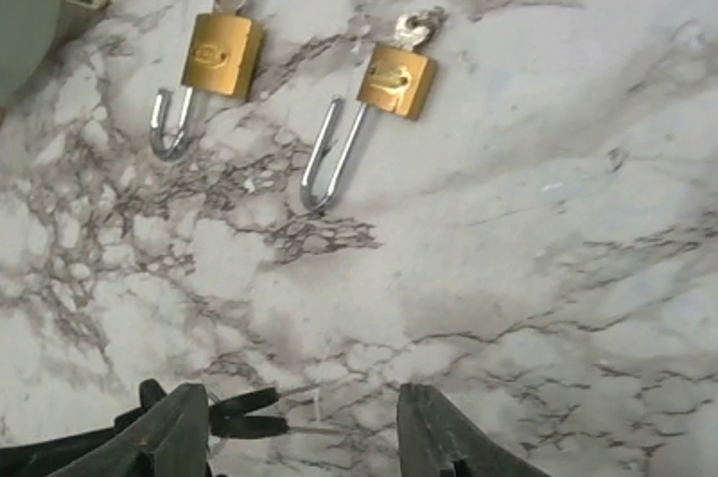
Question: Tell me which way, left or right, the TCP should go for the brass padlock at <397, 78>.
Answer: Right.

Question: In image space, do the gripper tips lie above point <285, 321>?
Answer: No.

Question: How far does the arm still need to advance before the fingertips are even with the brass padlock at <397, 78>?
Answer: 18.0 centimeters forward.

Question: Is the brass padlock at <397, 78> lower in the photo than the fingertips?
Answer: No.

